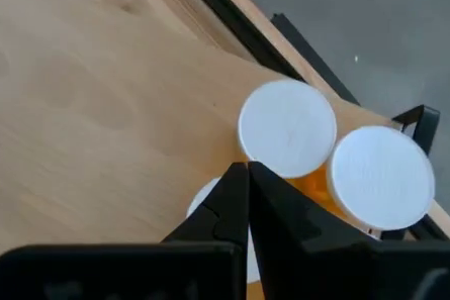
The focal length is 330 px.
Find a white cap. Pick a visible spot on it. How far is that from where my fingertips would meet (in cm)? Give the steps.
Where the fingertips would meet: pixel (251, 173), depth ≈ 10.9 cm
White cap: pixel (380, 173), depth ≈ 13.5 cm
Ahead = object depth - fingertip depth = 13.5 - 10.9 = 2.6 cm
Right of the fingertips ≈ 5.6 cm
Down from the fingertips ≈ 0.4 cm
Total distance = √(ahead² + right² + down²) = √(2.6² + 5.6² + 0.4²) = 6.2 cm
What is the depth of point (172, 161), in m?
0.204
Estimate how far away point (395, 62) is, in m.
1.243
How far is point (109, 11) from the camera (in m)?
0.223
